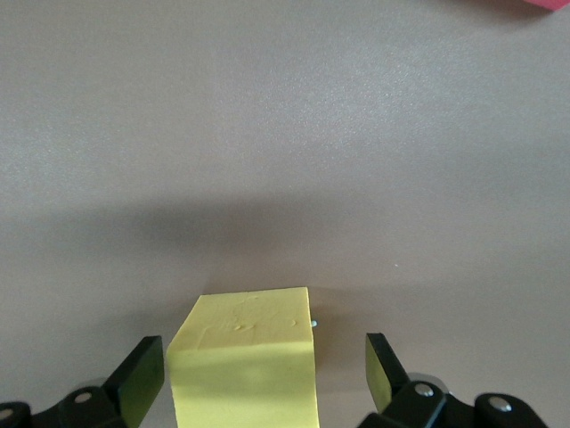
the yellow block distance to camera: 13.8 centimeters.
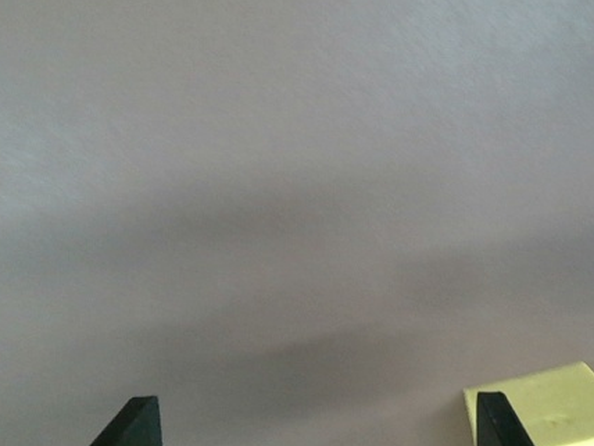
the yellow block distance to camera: 23.6 centimeters.
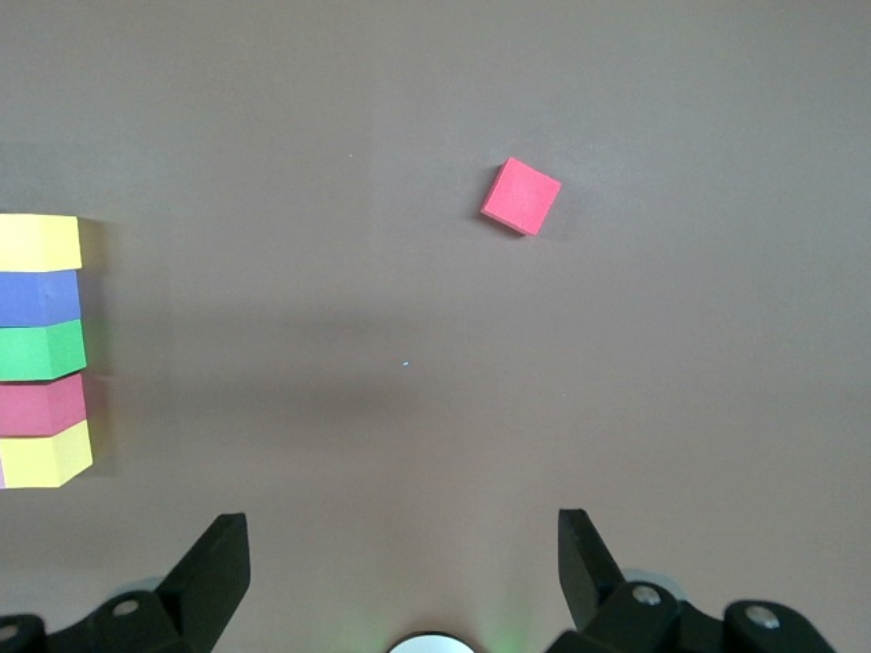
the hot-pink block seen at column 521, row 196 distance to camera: 54.6 centimeters.
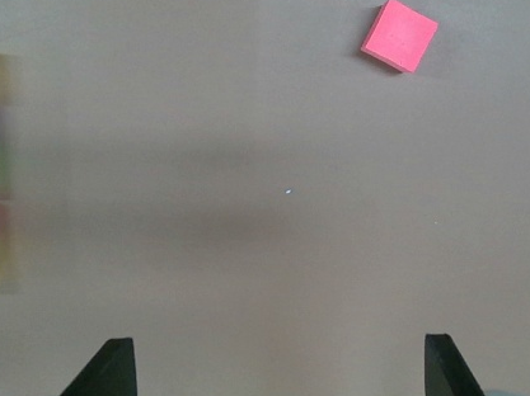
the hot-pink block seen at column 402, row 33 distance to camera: 54.1 centimeters.
